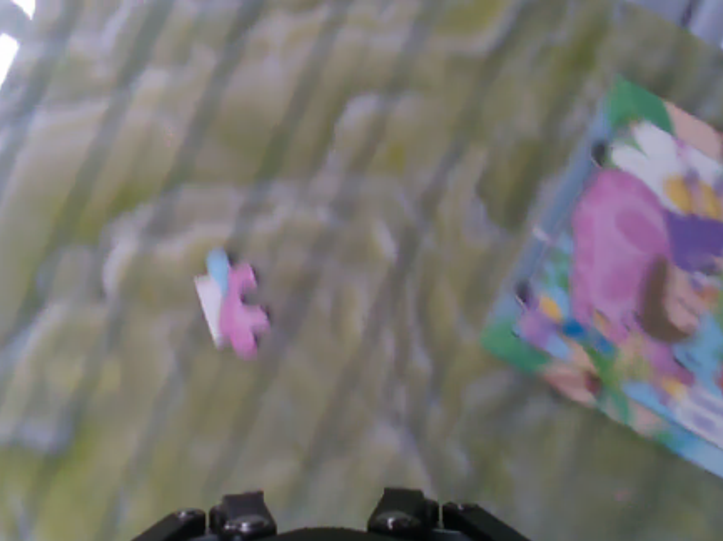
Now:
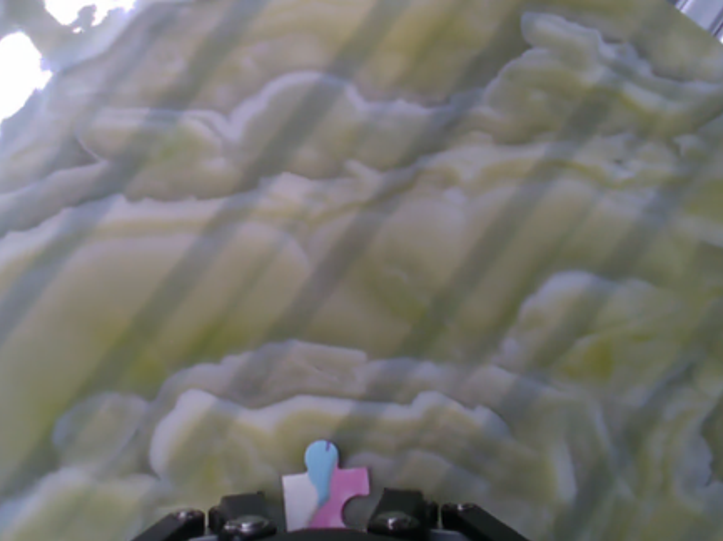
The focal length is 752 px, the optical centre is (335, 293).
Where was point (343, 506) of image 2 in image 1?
[240, 295]
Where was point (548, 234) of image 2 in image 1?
[345, 77]
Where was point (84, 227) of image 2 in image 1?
[21, 141]
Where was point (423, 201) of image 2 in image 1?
[251, 72]
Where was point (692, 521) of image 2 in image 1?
[482, 257]
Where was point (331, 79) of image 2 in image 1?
out of view
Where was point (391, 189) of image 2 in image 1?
[227, 68]
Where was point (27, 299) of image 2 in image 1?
out of view
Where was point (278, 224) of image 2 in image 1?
[153, 110]
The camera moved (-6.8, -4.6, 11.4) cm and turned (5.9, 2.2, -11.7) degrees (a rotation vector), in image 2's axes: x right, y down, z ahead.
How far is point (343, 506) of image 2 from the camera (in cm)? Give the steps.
In image 1: (240, 295)
Lens distortion: small
Without the rotation = (240, 295) rotated by (-5.9, -2.2, 11.7) degrees = (204, 350)
Shift in y = 350 - 506 = -156 px
Pixels from centre = 350 - 293 = 57 px
Depth = (focal length · move down - pixels from centre · move ahead) / shift = (752 · (-4.6) - 57 · 11.4) / (-156) = (-3459.2 - 649.8) / (-156) = -4109 / (-156) = 26.3 cm
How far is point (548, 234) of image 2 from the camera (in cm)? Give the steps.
In image 1: (345, 77)
Lens distortion: small
Without the rotation = (345, 77) rotated by (-5.9, -2.2, 11.7) degrees = (351, 162)
Shift in x = 351 - 548 = -197 px
Pixels from centre = 351 - 335 = 16 px
Depth = (focal length · move right - pixels from centre · move ahead) / shift = (752 · (-6.8) - 16 · 11.4) / (-197) = (-5113.6 - 182.4) / (-197) = -5296 / (-197) = 26.9 cm
